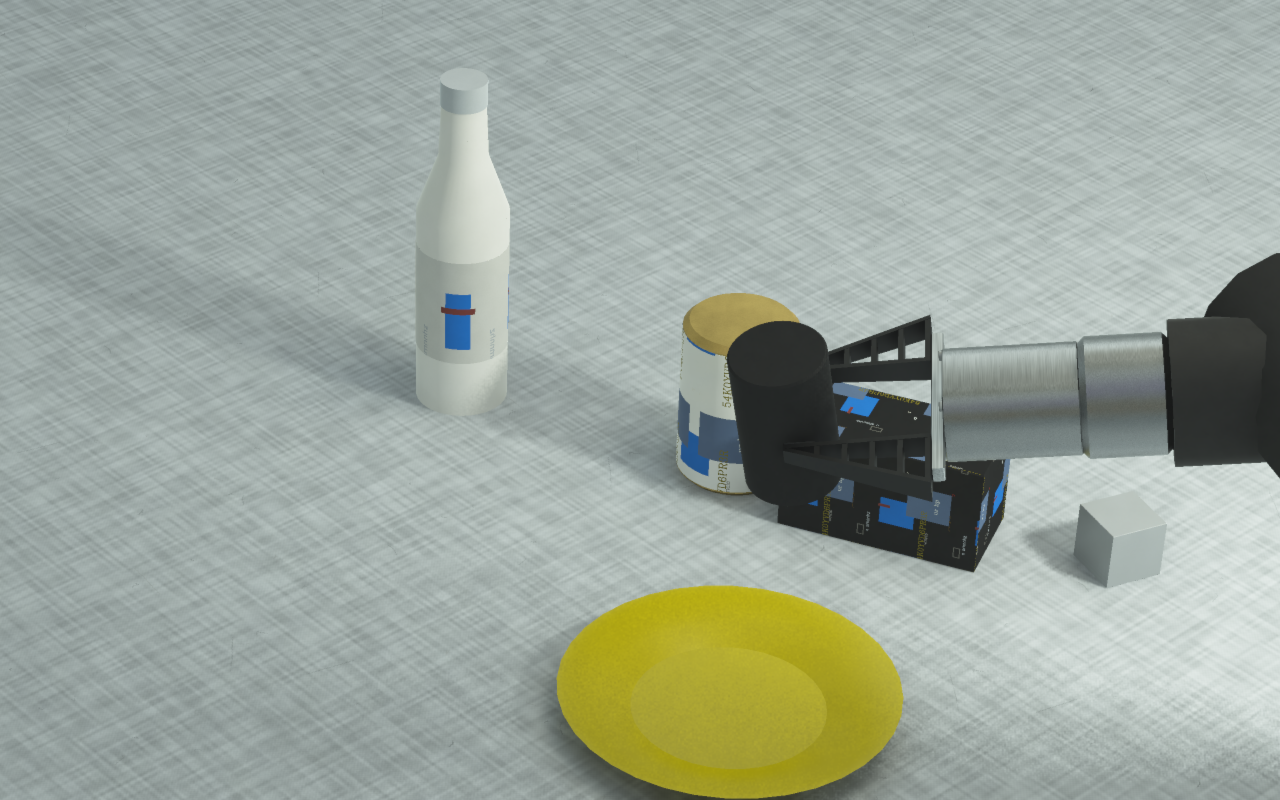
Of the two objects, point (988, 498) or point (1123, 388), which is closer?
point (1123, 388)

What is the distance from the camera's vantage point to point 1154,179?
8.271ft

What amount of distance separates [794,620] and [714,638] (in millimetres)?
49

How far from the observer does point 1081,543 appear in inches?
82.62

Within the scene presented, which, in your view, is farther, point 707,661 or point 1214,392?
point 707,661

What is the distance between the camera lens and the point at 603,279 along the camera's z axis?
2.37 metres

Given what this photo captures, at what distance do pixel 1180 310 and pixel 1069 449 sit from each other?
0.84m

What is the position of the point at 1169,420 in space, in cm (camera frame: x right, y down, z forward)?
(23.8, 0.9, 152.8)

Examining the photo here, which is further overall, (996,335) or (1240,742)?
(996,335)

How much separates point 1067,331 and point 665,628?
0.46 metres

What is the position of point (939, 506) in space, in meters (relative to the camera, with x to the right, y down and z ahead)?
(0.183, 0.065, 2.075)

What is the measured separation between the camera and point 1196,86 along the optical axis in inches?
104.32

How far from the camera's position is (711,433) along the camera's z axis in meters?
2.13

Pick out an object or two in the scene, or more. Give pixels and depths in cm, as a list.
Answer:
- bottle [462,260]: 215.4 cm
- plate [729,692]: 197.5 cm

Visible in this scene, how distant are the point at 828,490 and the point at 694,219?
879mm

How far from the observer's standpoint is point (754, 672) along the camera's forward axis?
6.534ft

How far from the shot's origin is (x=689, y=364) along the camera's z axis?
6.944 ft

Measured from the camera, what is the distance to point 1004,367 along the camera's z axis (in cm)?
154.9
